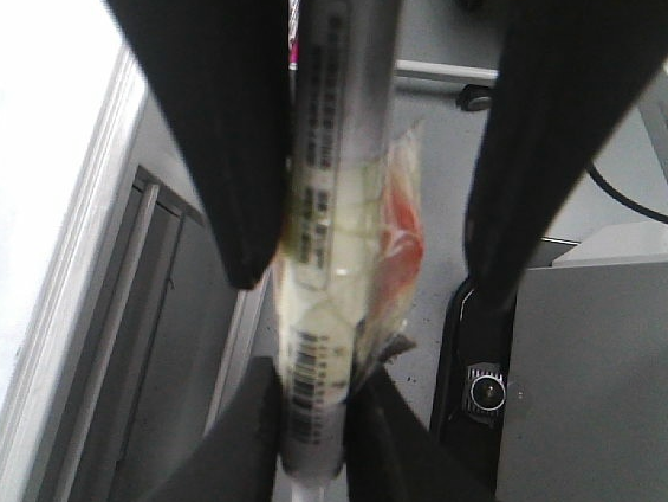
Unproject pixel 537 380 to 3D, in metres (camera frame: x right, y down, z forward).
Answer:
(0.256, 0.163, 0.750)

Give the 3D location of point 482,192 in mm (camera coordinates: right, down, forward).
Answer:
(19, -8, 76)

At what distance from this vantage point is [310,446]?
10.6cm

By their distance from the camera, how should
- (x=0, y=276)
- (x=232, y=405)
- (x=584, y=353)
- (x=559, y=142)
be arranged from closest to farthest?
(x=559, y=142)
(x=232, y=405)
(x=0, y=276)
(x=584, y=353)

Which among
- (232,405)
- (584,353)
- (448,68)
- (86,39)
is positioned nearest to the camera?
(232,405)

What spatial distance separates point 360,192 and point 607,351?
593 mm

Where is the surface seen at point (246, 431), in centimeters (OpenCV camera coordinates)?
(-1.3, 2.6, 8.6)

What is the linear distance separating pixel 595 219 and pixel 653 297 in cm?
63.6

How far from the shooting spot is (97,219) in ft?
0.89

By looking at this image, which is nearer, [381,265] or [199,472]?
[199,472]

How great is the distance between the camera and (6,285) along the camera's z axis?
0.814 feet

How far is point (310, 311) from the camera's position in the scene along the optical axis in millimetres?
93

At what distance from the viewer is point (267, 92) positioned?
0.249ft

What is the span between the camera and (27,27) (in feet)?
0.82

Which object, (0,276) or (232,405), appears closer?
(232,405)

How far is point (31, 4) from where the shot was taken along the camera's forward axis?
250 millimetres

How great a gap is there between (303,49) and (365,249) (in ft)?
0.10

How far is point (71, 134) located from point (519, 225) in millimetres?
247

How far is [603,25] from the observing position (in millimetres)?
56

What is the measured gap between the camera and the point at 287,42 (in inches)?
3.32

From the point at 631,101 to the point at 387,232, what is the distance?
0.05 meters
